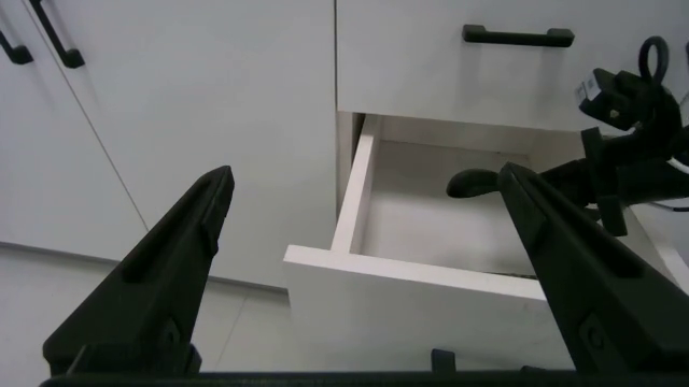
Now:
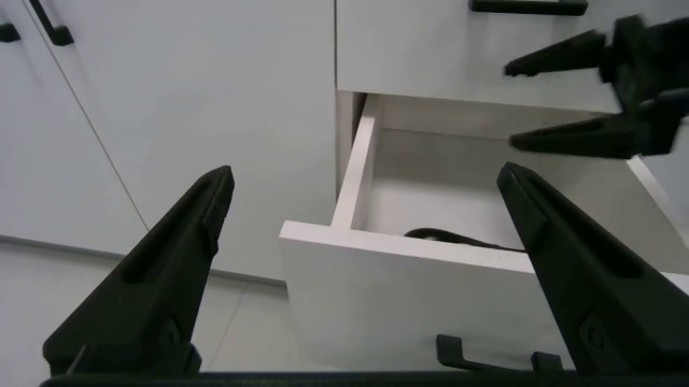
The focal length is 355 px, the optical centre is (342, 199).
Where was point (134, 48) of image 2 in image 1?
[142, 70]
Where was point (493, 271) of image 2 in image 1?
[483, 294]
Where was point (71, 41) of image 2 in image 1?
[82, 63]
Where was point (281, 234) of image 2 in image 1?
[285, 258]
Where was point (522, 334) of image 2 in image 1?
[511, 349]
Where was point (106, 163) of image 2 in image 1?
[112, 176]
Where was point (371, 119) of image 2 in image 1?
[371, 137]
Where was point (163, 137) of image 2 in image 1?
[168, 152]
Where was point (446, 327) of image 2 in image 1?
[440, 342]
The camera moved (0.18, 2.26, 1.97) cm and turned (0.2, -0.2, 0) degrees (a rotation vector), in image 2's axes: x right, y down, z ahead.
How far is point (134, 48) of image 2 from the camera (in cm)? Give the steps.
Same point in image 1: (142, 70)
Lens distortion: small
With the camera's turn undone = (142, 70) rotated by (-0.2, 0.2, 0) degrees = (144, 72)
Parallax in y = 72 - 48 = 24 px
Pixels from centre = 72 - 199 = -127 px
Depth = (focal length * move down - pixels from centre * move ahead) / parallax = (355 * 2.26 - (-127) * 1.97) / 24 = (802.3 - (-250.19)) / 24 = 1052.49 / 24 = 43.9 cm
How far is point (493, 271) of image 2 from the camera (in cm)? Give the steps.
Same point in image 1: (483, 294)
Lens distortion: small
With the camera's turn undone = (483, 294) rotated by (-0.2, 0.2, 0) degrees = (485, 295)
Parallax in y = 295 - 271 = 24 px
Pixels from centre = 295 - 199 = 96 px
Depth = (focal length * move down - pixels from centre * move ahead) / parallax = (355 * 2.26 - 96 * 1.97) / 24 = (802.3 - 189.12) / 24 = 613.18 / 24 = 25.5 cm
